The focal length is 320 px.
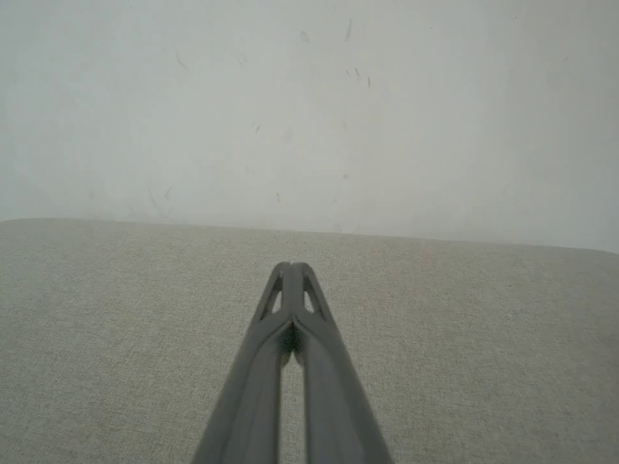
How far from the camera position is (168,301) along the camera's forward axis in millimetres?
314

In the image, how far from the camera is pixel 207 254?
0.404 meters

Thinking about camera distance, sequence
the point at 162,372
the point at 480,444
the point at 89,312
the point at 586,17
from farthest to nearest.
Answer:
the point at 586,17
the point at 89,312
the point at 162,372
the point at 480,444

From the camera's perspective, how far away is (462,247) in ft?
1.440

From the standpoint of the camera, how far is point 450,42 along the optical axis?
465 millimetres

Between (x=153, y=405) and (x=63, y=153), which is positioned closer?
(x=153, y=405)

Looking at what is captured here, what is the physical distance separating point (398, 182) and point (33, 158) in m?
0.739

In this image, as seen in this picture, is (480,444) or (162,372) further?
(162,372)

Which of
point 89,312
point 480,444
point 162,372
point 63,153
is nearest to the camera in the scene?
point 480,444

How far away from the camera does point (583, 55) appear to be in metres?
0.450

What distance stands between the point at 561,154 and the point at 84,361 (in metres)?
0.681

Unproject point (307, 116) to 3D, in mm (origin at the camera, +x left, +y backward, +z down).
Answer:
(4, -535, -189)

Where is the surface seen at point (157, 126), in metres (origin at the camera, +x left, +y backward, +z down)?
(0.273, -0.576, -0.190)

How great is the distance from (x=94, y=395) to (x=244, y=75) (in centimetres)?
47.9

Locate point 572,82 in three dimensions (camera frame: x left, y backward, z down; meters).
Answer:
(-0.374, -0.467, -0.212)

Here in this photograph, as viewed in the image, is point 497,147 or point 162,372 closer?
point 162,372

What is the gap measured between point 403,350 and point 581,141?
0.476 meters

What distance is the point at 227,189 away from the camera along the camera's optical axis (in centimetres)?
61.7

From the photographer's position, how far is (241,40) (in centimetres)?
49.6

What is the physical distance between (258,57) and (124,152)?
12.56 inches

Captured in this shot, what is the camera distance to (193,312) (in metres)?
0.299

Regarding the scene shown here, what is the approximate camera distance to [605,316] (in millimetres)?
311

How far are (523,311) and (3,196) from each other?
3.346 ft
